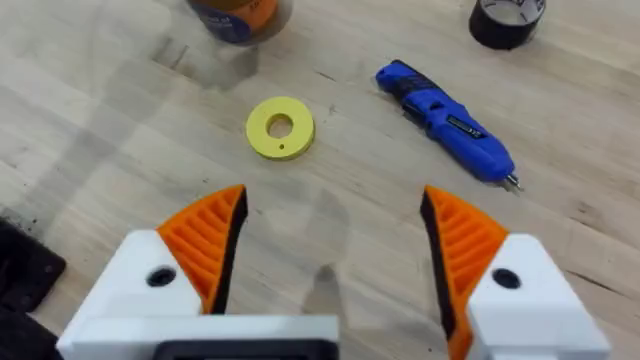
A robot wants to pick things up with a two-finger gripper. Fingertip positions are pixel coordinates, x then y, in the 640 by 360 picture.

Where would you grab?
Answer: [[413, 139], [469, 106]]

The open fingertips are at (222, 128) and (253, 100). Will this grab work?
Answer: No

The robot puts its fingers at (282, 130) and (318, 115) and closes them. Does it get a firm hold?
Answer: Yes

